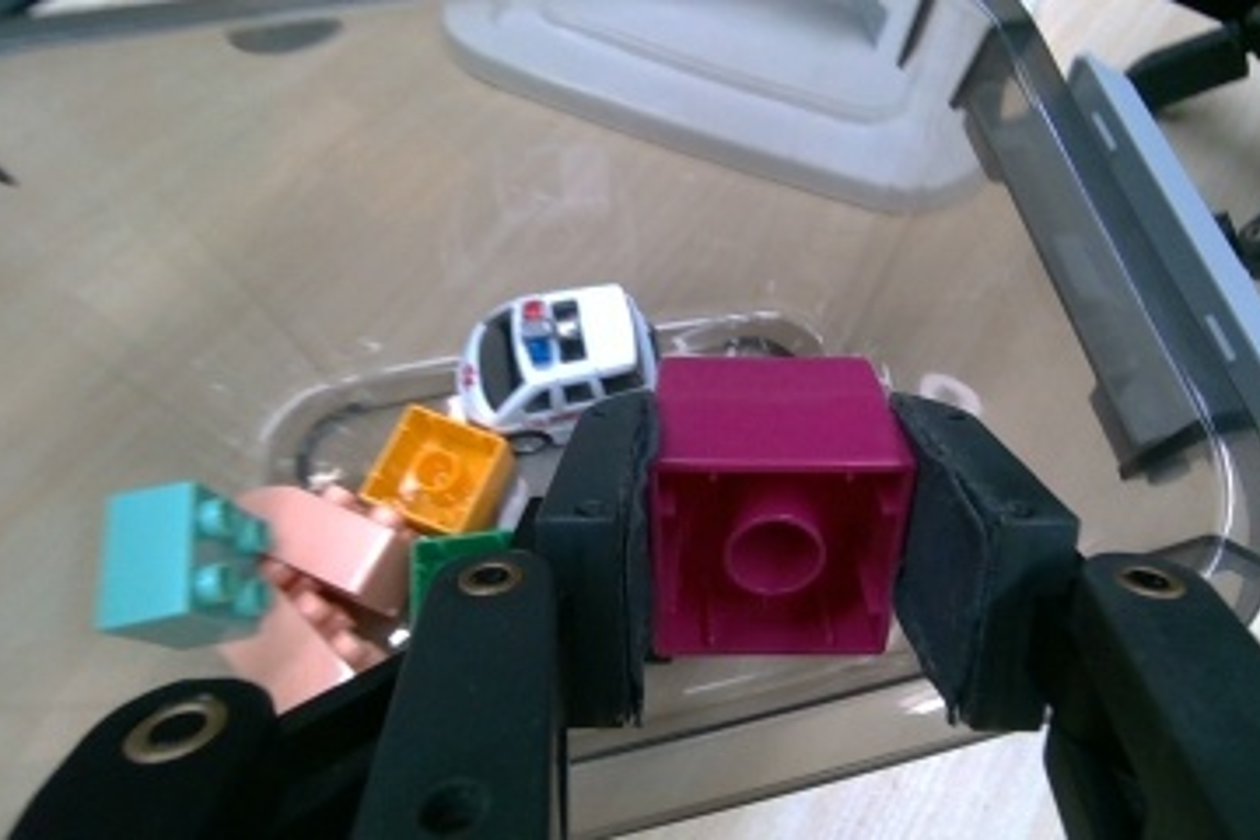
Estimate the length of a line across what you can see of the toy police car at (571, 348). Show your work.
True size ≈ 6.2 cm
Edge pixels: (465, 412), (639, 308)
Size in pixels = √((639 − 465)² + (412 − 308)²) = 203 px
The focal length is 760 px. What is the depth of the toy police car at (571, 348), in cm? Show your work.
Depth = focal length × true size ÷ size in pixels = 760 × 6.2 ÷ 203 = 23.2 cm
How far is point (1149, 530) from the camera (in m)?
0.134
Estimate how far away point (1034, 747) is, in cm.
22.5
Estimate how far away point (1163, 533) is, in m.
0.130
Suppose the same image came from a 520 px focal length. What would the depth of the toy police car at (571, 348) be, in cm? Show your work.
Depth = focal length × true size ÷ size in pixels = 520 × 6.2 ÷ 203 = 15.9 cm
